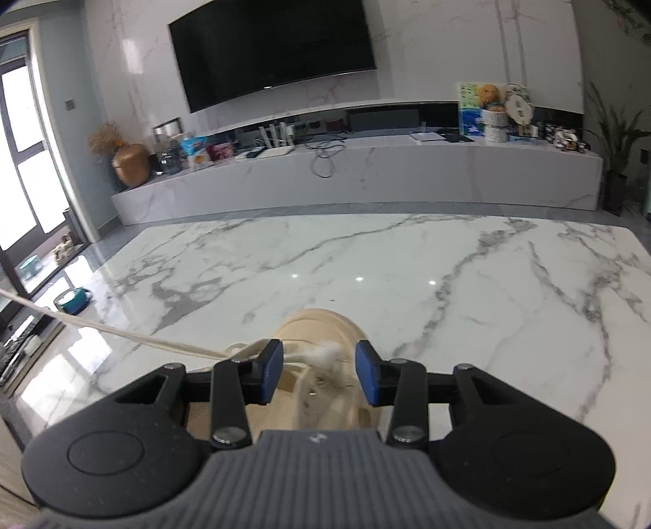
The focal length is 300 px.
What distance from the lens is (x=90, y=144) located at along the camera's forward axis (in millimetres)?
1803

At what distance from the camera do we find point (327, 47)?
4.077ft

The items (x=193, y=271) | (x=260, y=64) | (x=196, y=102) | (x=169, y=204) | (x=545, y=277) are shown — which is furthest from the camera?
(x=169, y=204)

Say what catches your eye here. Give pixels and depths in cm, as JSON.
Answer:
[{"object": "white marble tabletop", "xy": [366, 261], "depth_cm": 42.5}, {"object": "black television", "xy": [273, 49], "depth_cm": 130.9}]

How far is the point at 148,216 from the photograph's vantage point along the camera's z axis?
2.131 meters

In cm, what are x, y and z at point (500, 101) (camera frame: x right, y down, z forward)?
(91.8, -87.8, 116.5)

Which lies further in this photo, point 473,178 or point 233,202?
point 233,202

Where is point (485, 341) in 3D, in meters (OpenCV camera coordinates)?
(0.167, 0.068, 0.270)

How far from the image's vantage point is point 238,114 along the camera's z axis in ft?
5.593

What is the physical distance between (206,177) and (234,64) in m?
0.730

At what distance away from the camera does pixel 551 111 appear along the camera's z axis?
1114 millimetres

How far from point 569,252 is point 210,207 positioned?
6.316 feet

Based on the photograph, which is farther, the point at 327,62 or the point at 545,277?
the point at 327,62

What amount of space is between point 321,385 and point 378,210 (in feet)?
4.608

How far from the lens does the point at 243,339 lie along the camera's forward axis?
1.126 ft

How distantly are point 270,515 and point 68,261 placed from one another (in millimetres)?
3016

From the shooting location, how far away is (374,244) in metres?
0.457

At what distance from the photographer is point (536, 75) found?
41.03 inches
